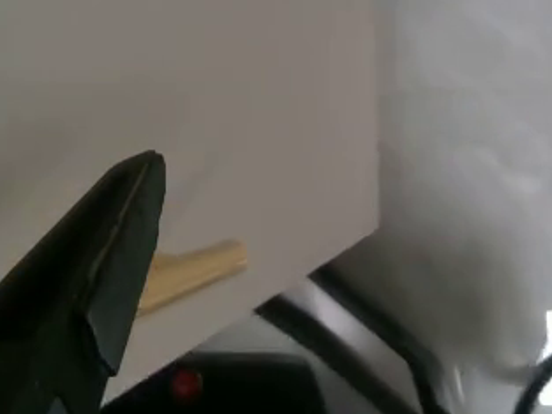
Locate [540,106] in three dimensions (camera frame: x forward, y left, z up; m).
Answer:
(0.672, -0.326, 0.124)

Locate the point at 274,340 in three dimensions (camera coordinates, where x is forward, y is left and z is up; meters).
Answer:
(0.562, 0.000, -0.128)

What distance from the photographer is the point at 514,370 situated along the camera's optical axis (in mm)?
691

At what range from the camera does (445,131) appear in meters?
0.714

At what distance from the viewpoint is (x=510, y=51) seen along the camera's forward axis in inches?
26.86

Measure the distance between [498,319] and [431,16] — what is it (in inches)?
15.49

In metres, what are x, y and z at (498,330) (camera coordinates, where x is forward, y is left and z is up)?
(0.697, -0.278, -0.155)

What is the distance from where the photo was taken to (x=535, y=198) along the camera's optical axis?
0.678 meters

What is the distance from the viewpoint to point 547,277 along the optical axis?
0.674 meters

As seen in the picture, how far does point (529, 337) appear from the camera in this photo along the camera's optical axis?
0.683 m

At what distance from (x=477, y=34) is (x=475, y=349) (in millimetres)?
399

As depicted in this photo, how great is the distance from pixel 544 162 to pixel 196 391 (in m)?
0.476

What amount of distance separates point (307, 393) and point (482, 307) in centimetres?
28.5

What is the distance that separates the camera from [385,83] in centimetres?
75.7

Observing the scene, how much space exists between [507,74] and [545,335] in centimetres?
32.6

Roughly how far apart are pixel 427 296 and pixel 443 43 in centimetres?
32.7

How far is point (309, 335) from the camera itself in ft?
1.728

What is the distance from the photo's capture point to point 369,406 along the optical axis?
1.745 ft
